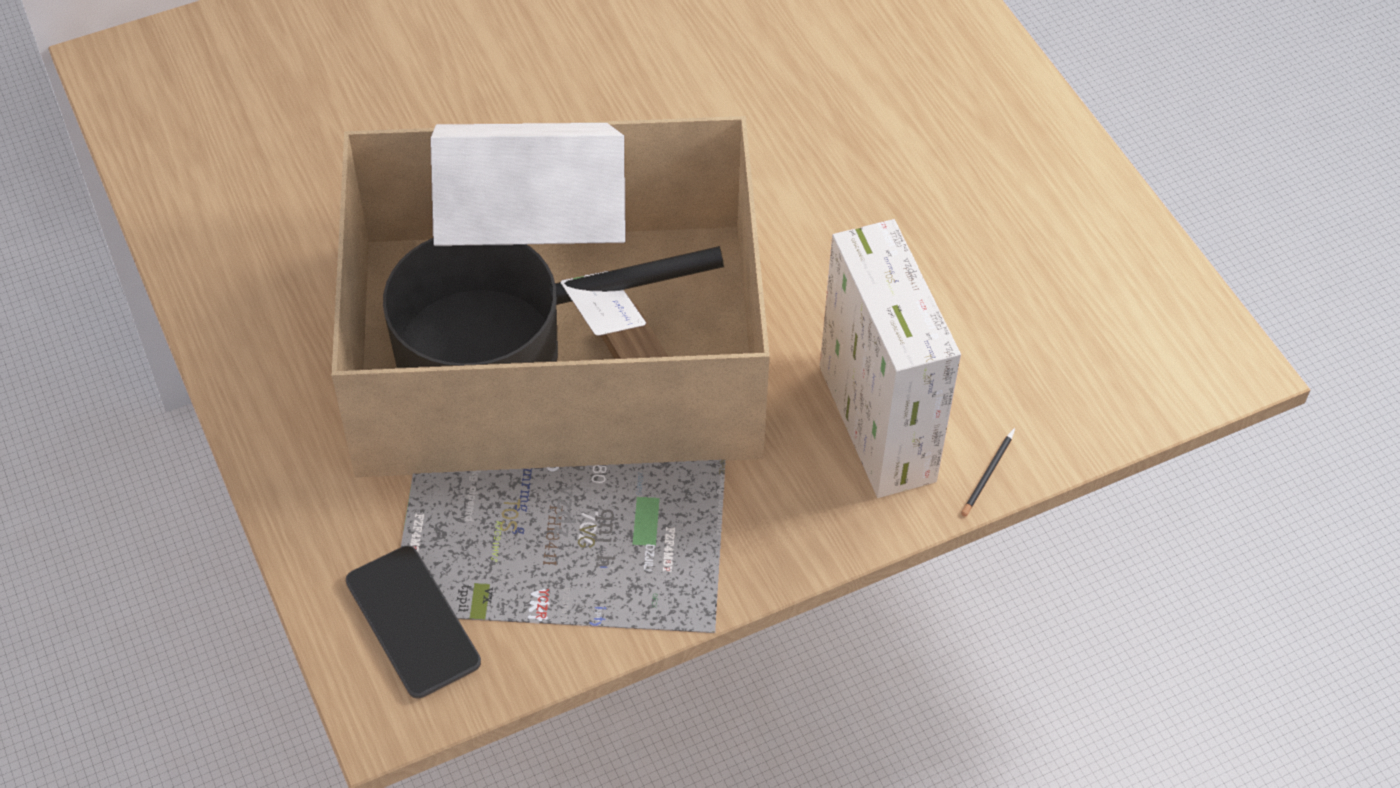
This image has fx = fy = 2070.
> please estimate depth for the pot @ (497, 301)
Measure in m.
Roughly 2.14 metres from the viewpoint.
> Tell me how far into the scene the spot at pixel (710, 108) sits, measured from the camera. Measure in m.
That's 2.31 metres.
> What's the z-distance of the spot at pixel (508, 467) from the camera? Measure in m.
I'd estimate 2.02 metres.
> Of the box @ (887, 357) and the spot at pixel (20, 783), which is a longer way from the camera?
My answer is the spot at pixel (20, 783).
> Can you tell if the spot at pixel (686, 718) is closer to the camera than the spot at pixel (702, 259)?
Nope
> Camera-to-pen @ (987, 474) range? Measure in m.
Its depth is about 2.02 metres.
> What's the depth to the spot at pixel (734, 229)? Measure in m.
About 2.21 metres from the camera.
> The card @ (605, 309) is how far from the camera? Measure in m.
I'd estimate 2.02 metres.
